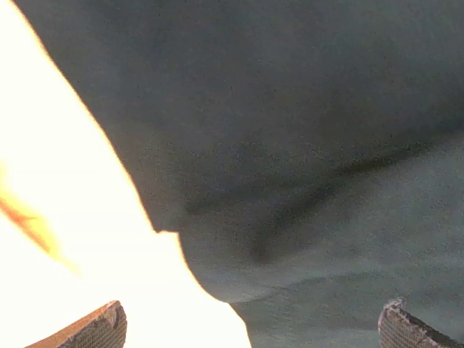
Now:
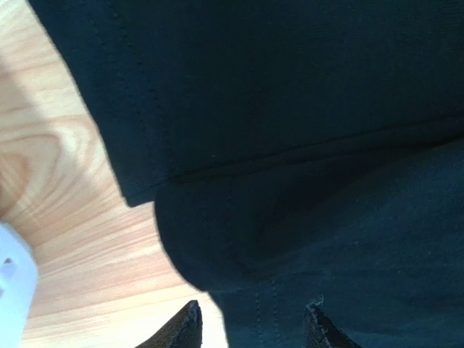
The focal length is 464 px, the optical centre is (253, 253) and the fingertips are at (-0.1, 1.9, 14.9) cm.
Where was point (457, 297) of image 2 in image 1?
[445, 291]
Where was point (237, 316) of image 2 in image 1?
[255, 323]
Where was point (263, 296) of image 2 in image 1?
[275, 303]
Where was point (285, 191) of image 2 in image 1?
[281, 214]
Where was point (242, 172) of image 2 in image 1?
[246, 203]
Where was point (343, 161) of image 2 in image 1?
[324, 187]
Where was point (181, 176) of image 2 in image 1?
[196, 209]
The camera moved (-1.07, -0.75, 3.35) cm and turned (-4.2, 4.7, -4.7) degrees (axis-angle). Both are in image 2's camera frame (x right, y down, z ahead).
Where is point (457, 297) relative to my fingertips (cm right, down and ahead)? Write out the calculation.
In image 1: (445, 291)
Lens distortion: small
Corrected for the turn = (445, 291) rotated by (4.2, -4.7, 4.7) degrees = (399, 270)
Disparity in x = 399 - 457 = -58 px
Pixels from centre = 399 - 253 = 146 px
Depth = (focal length * move right - pixels from centre * move ahead) / disparity = (464 * (-1.07) - 146 * 3.35) / (-58) = (-496.48 - 489.1) / (-58) = -985.58 / (-58) = 17.0 cm
Right of the camera = (x - centre x) * depth / focal length = (457 - 253) * 17.0 / 464 = 7.5 cm
Down from the camera = (y - centre y) * depth / focal length = (297 - 253) * 17.0 / 464 = 1.6 cm
From the fingertips = (right, down, depth) - fingertips = (7.5, 1.6, 17.0) - (-0.1, 1.9, 14.9) = (7.6, -0.3, 2.1) cm
Between the fingers? no
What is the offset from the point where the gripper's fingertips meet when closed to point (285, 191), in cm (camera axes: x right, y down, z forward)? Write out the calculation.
In image 1: (281, 214)
Lens distortion: small
Corrected for the turn = (281, 214) rotated by (4.2, -4.7, 4.7) degrees = (248, 180)
Disparity in x = 248 - 285 = -37 px
Pixels from centre = 248 - 253 = -5 px
Depth = (focal length * move right - pixels from centre * move ahead) / disparity = (464 * (-1.07) - (-5) * 3.35) / (-37) = (-496.48 - (-16.75)) / (-37) = -479.73 / (-37) = 13.0 cm
Right of the camera = (x - centre x) * depth / focal length = (285 - 253) * 13.0 / 464 = 0.9 cm
Down from the camera = (y - centre y) * depth / focal length = (191 - 253) * 13.0 / 464 = -1.7 cm
From the fingertips = (right, down, depth) - fingertips = (0.9, -1.7, 13.0) - (-0.1, 1.9, 14.9) = (1.0, -3.6, -1.9) cm
Between the fingers? no
